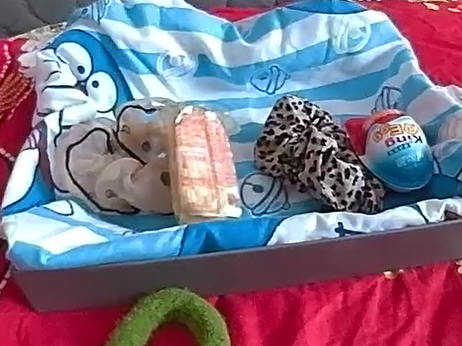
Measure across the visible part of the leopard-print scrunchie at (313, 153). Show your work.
True size ~ 9.6 cm
Edge pixels: (265, 123), (385, 193)
Size in the image = sqrt((385 - 265)**2 + (193 - 123)**2) = 139 px
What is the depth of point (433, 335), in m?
0.253
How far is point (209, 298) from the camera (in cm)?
28.8
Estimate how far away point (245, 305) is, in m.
0.282
